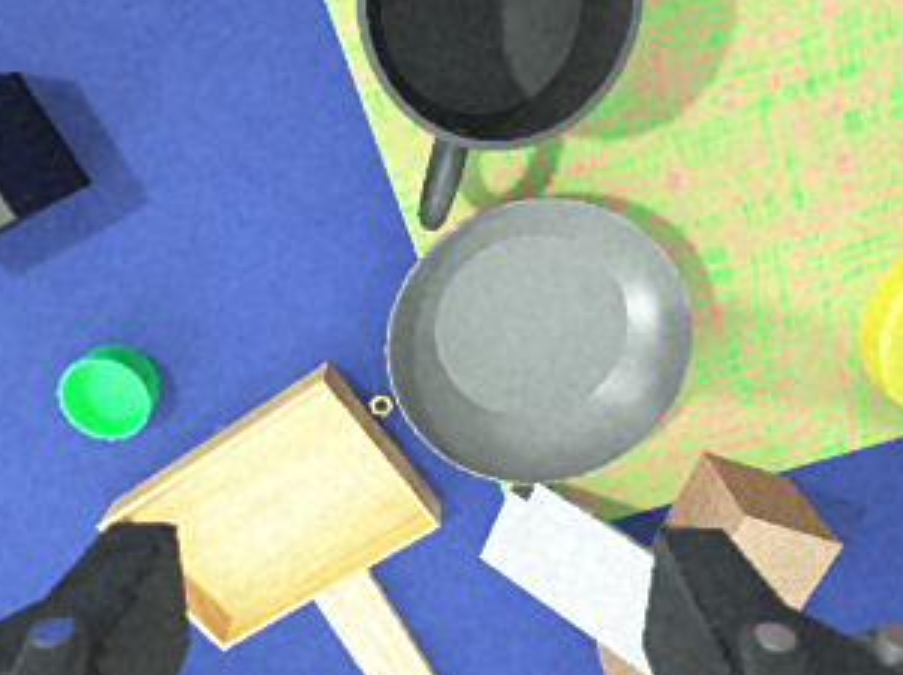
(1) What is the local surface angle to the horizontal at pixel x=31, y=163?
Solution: about 90°
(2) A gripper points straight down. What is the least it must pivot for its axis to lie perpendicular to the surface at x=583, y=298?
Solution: about 0°
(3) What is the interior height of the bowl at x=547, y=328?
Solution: about 2.8 cm
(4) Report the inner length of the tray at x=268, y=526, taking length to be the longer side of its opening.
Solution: about 13.4 cm
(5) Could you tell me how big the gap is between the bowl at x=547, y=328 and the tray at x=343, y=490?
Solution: about 2.4 cm
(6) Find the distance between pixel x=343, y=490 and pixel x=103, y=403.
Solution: about 12.3 cm
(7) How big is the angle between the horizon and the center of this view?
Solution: about 69°
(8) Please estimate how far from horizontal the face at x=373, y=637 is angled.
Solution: about 0°
